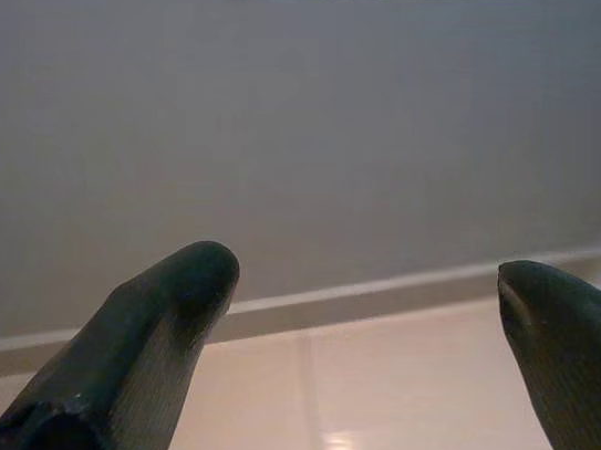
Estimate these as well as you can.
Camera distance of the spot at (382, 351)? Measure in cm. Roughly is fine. 87
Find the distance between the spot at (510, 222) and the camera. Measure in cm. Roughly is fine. 82
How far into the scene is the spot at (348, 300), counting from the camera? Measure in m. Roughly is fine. 0.93
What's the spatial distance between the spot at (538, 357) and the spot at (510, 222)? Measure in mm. 814
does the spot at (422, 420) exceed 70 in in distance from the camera no
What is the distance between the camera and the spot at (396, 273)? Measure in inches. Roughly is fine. 35
